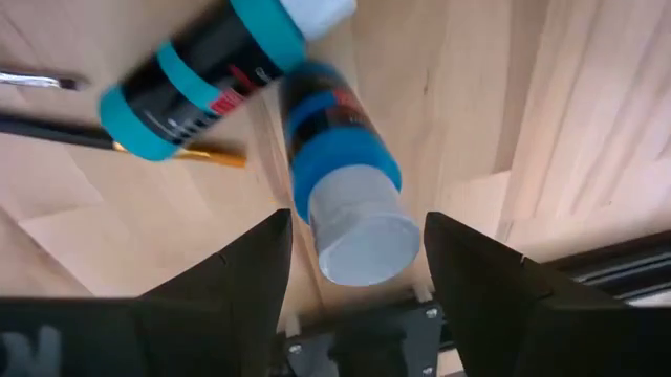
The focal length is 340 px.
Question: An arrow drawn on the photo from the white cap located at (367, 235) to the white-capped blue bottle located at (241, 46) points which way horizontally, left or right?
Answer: Left.

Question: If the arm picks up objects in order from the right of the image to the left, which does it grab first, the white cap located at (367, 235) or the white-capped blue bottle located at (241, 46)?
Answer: The white cap.

